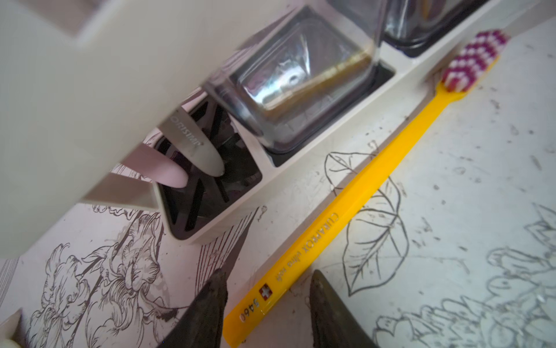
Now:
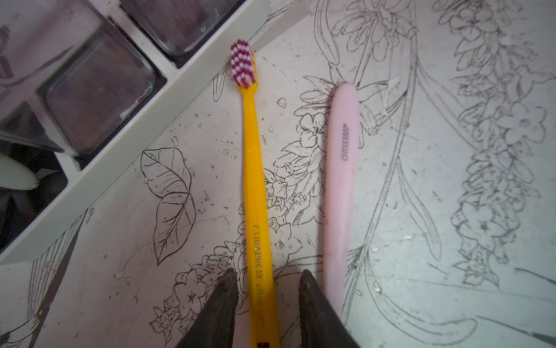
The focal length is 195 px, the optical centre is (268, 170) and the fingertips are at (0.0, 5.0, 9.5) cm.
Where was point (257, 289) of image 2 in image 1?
out of view
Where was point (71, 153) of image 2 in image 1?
[265, 143]
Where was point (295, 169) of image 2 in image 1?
out of view
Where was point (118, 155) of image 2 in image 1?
[312, 155]
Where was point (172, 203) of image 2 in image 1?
[371, 223]
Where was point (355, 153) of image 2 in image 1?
out of view
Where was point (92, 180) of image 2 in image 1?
[281, 178]
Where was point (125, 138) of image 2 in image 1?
[327, 139]
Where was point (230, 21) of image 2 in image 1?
[492, 3]
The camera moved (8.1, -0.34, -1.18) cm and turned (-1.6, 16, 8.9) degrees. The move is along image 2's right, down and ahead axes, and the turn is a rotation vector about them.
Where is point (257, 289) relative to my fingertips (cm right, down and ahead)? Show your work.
In image 1: out of view, so can't triangulate
Depth by eye ≈ 9.3 cm
Right of the camera ≈ -0.5 cm
Down from the camera ≈ 5.4 cm
Offset = (right, down, depth) - fingertips = (-0.5, 5.4, 9.3) - (0.0, 5.0, 9.5) = (-0.5, 0.4, -0.2) cm
Between the fingers? yes
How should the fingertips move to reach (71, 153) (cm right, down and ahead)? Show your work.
In image 1: (265, 143)
Lens distortion: small
With the camera's turn undone = (265, 143) rotated by (1.6, -16, -8.9) degrees = (204, 141)
Disparity in x = 204 - 71 = 133 px
Pixels from centre = 204 - 268 = -64 px
Depth = (focal length · move right - pixels from centre · move ahead) / disparity = (195 · 8.1 - (-64) · (-1.18)) / 133 = (1579.5 - 75.52) / 133 = 1503.98 / 133 = 11.3 cm
Right of the camera = (x - centre x) · depth / focal length = (71 - 268) · 11.3 / 195 = -11.4 cm
Down from the camera = (y - centre y) · depth / focal length = (153 - 170) · 11.3 / 195 = -1.0 cm
Offset = (right, down, depth) - fingertips = (-11.4, -1.0, 11.3) - (0.0, 5.0, 9.5) = (-11.4, -6.0, 1.8) cm
Between the fingers? no
